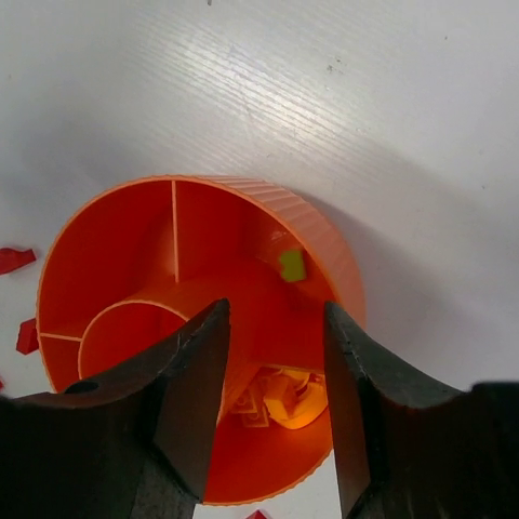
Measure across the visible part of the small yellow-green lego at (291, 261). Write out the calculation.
Actual size ≈ 1.7 cm
Edges: (289, 250), (295, 282)
Apparent size = sqrt((295 - 289)^2 + (282 - 250)^2) = 33 px
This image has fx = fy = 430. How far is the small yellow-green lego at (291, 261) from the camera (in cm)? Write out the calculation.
Distance from the camera = focal length * actual size / apparent size = 430 * 1.7 / 33 = 22.2 cm
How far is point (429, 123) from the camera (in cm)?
22.5
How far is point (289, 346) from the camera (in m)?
0.191
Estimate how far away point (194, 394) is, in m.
0.096
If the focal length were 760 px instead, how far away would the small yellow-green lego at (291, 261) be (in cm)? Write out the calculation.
Distance from the camera = focal length * actual size / apparent size = 760 * 1.7 / 33 = 39.2 cm
